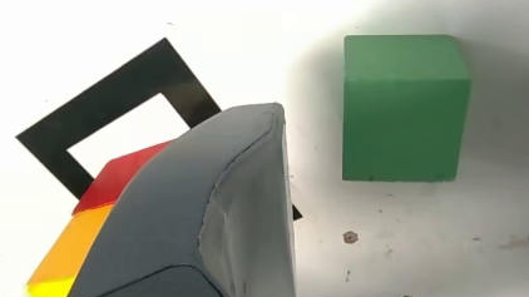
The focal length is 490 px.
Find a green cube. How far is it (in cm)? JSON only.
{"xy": [405, 83], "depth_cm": 15.4}
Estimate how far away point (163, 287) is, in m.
0.072
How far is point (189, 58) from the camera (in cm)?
20.2
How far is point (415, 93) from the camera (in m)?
0.155
